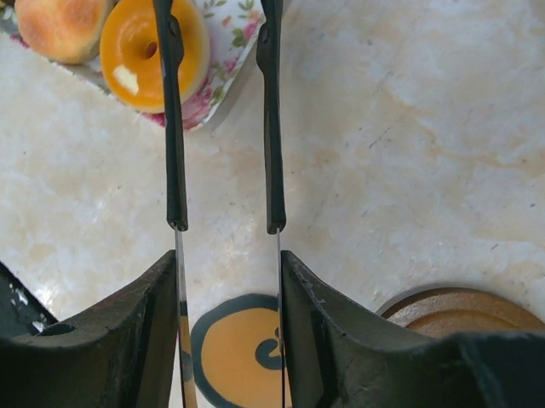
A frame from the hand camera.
(1) How far is the spot at (297, 242) from me, looking through this camera (meters)? Format: JSON
Solution: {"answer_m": 0.229}
(2) what depth is the spot at (201, 26) at
Use meters. Format: JSON
Solution: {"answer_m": 0.202}
(3) What depth does the camera see the spot at (418, 141) at (meters)? Format: JSON
Solution: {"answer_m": 0.218}
(4) Check whether the distance from the camera to the spot at (128, 240) is below 0.18 m. Format: JSON
Solution: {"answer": false}
(5) Based on this photo, what's the distance between the spot at (382, 58) and the spot at (297, 242) (meters)? Format: JSON
Solution: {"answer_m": 0.119}
(6) what is distance of the spot at (207, 77) to the camera
Use meters. Format: JSON
Solution: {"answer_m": 0.233}
(7) does the spot at (496, 54) exceed 0.3 m in distance from the camera
Format: JSON
Solution: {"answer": false}
